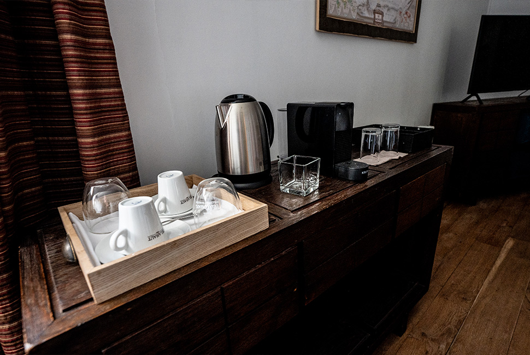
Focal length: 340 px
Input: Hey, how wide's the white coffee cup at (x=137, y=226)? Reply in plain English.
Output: Maybe 3.8 inches.
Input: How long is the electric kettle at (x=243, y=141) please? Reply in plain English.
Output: That's around 8.9 inches.
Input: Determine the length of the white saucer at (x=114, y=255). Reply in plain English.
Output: About 6.5 inches, I think.
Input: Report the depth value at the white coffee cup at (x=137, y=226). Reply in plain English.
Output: Close to 21.7 inches.
